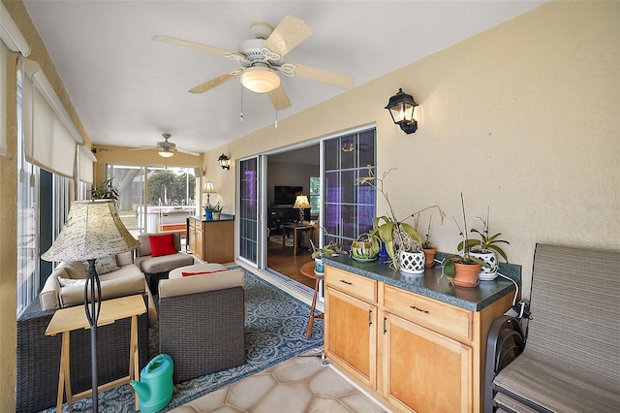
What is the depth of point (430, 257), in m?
2.15
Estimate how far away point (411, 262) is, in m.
1.97
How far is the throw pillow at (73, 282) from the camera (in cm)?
219.7
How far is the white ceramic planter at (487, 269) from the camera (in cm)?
181.2
